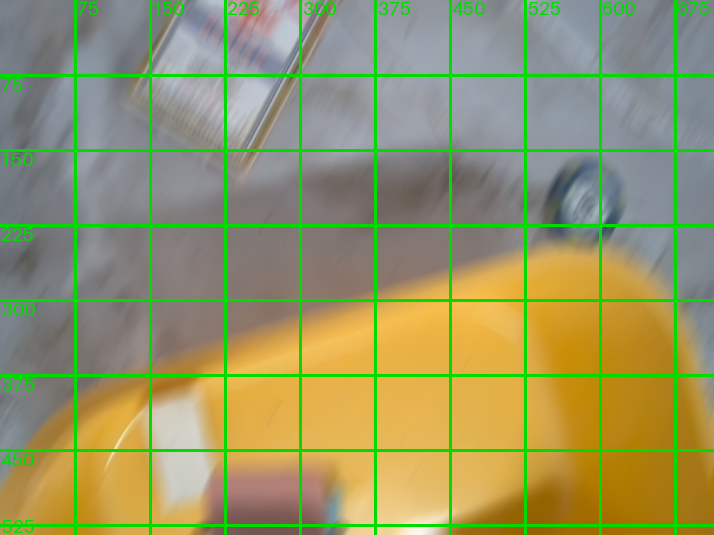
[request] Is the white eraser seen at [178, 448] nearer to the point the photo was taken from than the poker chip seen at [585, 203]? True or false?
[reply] True
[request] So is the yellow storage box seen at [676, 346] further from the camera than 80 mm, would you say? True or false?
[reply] True
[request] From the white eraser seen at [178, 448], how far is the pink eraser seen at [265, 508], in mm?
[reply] 105 mm
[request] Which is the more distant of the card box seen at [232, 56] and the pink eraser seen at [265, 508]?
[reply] The card box
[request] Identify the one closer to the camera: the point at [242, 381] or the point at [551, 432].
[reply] The point at [242, 381]
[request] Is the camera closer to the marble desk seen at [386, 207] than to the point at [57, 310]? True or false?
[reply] False
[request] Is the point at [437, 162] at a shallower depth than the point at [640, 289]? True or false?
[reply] False
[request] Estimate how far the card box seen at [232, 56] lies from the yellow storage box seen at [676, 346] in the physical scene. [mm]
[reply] 194 mm
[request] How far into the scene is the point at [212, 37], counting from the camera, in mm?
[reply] 171 mm
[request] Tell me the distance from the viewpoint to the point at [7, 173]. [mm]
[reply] 154 mm
